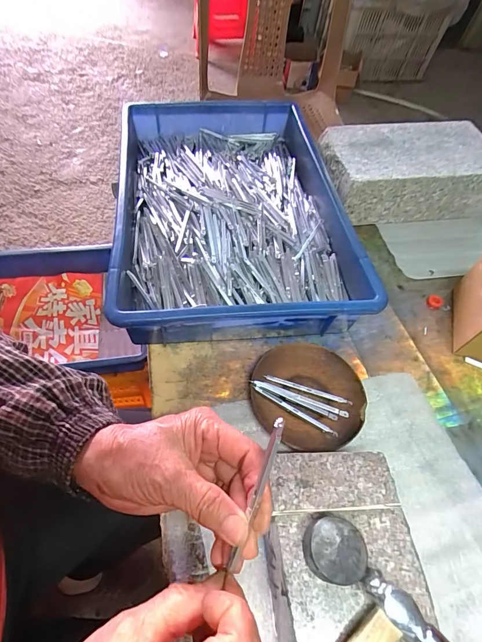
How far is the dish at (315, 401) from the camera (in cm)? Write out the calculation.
Opposite edges: (248, 396), (366, 396)
True span ~ 12.4 cm
Apparent span = 366 - 248 = 118 px
Focal length ~ 350 px
Depth = focal length * true span / apparent span = 350 * 12.4 / 118 = 36.8 cm
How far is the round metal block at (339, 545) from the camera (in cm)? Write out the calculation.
Opposite edges: (335, 515), (335, 585)
True span ~ 4.8 cm
Apparent span = 585 - 515 = 70 px
Depth = focal length * true span / apparent span = 350 * 4.8 / 70 = 24.0 cm
